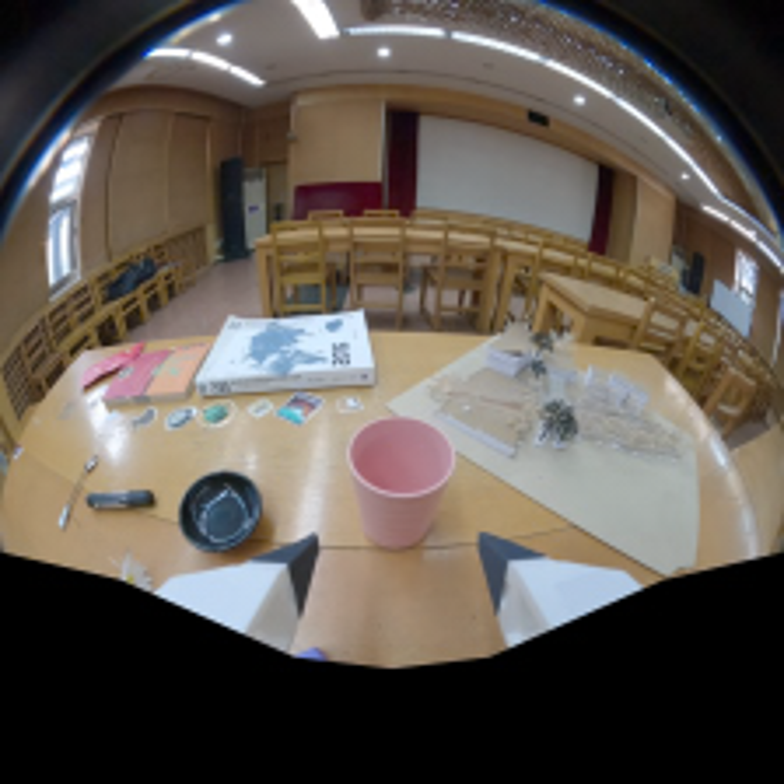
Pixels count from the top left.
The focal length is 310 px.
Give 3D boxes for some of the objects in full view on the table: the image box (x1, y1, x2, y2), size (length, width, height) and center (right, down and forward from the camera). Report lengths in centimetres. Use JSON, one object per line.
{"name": "black bowl", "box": [178, 472, 262, 553], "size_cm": [9.1, 7.8, 2.6], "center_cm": [-17.4, 12.3, 25.5]}
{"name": "pink cup", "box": [346, 416, 455, 550], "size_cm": [7.8, 7.8, 10.5], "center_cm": [0.4, 8.6, 25.1]}

